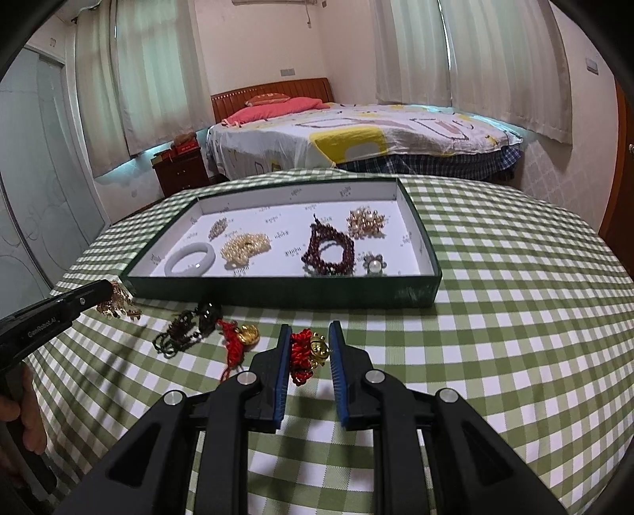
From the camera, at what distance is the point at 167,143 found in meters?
1.832

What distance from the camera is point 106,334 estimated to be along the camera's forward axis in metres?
0.202

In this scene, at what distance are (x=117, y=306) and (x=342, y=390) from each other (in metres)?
0.212

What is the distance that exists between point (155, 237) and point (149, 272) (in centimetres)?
5.1

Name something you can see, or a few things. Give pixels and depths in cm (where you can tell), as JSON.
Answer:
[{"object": "gold charm", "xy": [243, 337], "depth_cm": 17.6}, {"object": "gold chain", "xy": [119, 307]}, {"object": "dark braided cord", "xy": [186, 329]}]

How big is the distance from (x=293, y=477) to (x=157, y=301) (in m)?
0.224

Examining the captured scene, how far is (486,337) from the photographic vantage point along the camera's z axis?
0.479 ft

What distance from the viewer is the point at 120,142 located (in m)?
1.502

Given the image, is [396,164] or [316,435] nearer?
[316,435]

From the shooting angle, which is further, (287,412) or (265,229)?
(265,229)

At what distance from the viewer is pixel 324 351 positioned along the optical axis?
11.4 centimetres

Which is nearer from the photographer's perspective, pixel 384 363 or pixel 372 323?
pixel 384 363

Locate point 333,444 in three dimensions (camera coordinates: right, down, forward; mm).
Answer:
(14, 100, 115)

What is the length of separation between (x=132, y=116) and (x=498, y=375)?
2.669 meters

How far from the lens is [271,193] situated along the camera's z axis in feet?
1.167

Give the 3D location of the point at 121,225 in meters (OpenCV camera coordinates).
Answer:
(-0.487, -0.122, 0.484)

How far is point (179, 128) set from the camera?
1794 millimetres

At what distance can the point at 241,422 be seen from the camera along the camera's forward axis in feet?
0.182
